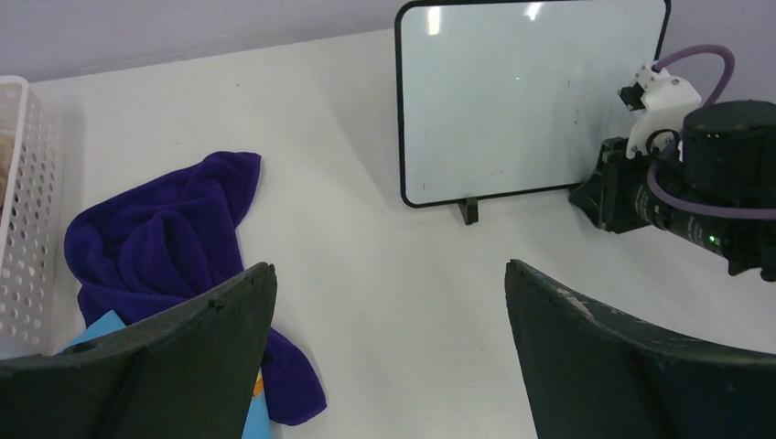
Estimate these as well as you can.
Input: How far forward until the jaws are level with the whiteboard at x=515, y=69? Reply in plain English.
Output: The fingertips would come level with the whiteboard at x=515, y=69 after a forward move of 0.295m.
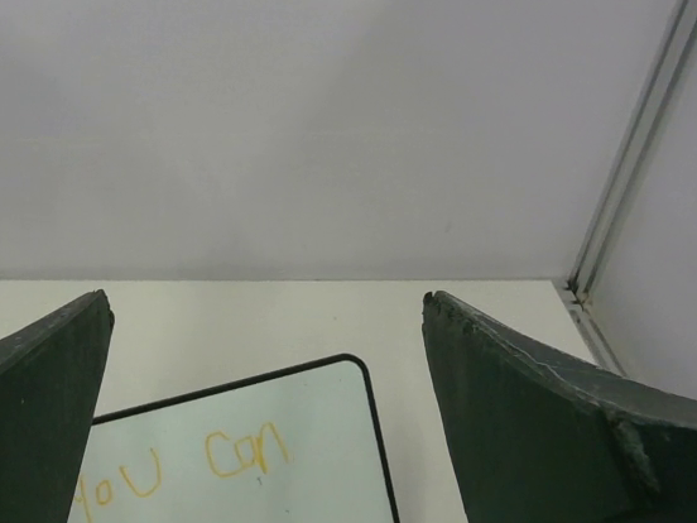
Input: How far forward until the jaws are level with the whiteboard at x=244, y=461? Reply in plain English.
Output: The fingertips would come level with the whiteboard at x=244, y=461 after a forward move of 0.057m.
